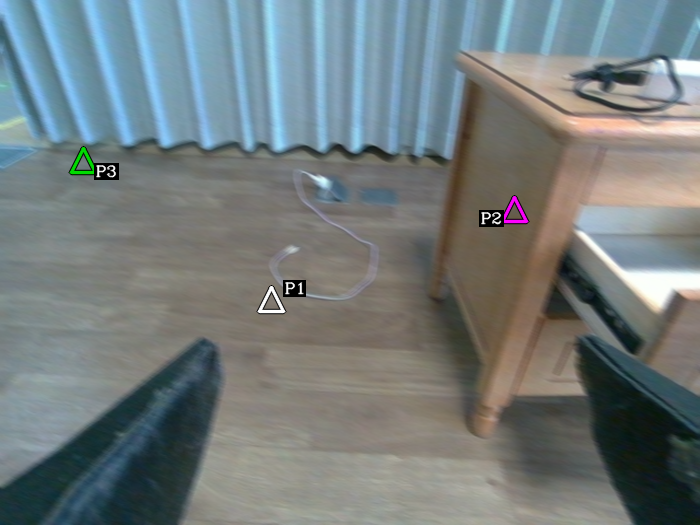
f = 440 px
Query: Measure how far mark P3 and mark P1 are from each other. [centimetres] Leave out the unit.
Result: 128.5
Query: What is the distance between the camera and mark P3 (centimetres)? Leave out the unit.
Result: 176.3
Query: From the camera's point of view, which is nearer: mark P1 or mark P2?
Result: mark P2
